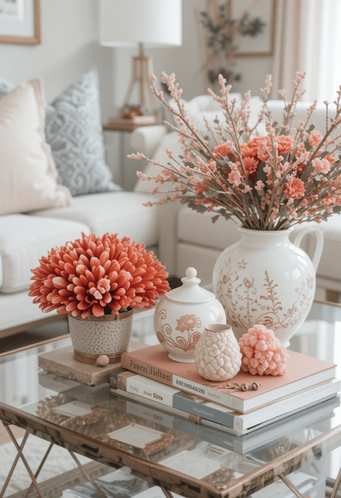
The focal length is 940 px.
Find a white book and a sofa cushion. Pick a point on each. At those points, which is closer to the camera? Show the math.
White book: at (215, 408), depth ≈ 138.5 cm
Sofa cushion: at (113, 214), depth ≈ 282.5 cm
Comparison: 138.5 < 282.5
Answer: white book
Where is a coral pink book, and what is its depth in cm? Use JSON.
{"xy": [219, 391], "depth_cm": 138.6}
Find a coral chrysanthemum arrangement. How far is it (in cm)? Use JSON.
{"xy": [98, 277], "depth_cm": 149.1}
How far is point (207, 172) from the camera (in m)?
1.548
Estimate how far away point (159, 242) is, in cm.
304.6
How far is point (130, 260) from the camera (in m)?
1.538
